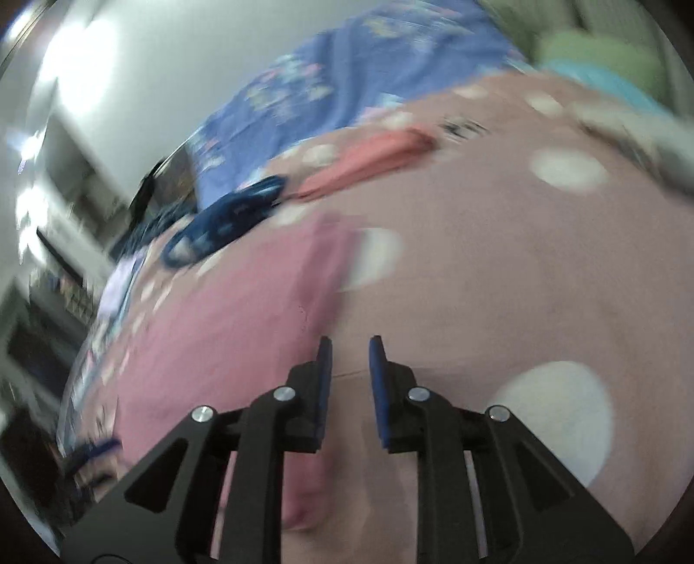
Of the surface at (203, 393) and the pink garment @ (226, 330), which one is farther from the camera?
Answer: pink garment @ (226, 330)
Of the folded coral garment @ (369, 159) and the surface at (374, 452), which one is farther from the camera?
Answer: folded coral garment @ (369, 159)
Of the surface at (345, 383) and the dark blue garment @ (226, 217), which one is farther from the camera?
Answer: dark blue garment @ (226, 217)
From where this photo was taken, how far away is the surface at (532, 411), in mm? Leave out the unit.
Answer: 88
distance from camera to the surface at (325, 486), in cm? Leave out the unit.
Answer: 11.8
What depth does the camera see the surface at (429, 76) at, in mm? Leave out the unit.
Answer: 701
